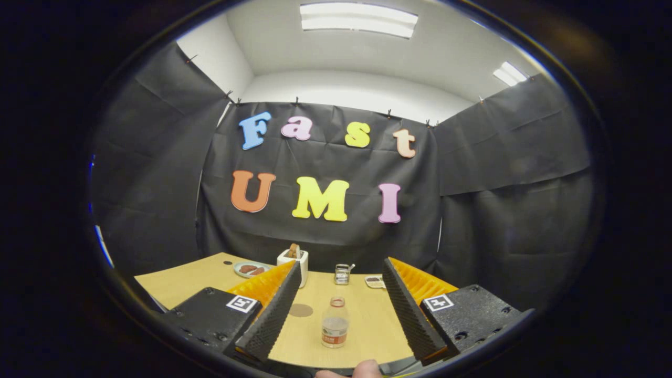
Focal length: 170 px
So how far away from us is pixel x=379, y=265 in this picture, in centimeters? I'd say 99cm.
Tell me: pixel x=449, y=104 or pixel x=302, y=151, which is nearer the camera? Pixel x=302, y=151 is closer to the camera.
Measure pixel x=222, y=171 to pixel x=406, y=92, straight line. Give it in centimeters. I get 219cm.
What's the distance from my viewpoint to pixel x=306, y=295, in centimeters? Pixel x=306, y=295 sits about 56cm away.
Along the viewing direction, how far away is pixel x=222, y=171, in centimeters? It's roughly 110cm from the lens.
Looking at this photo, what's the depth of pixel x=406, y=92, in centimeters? Close to 165cm.
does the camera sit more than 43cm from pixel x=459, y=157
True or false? True
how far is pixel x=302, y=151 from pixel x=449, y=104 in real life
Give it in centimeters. About 215cm apart.
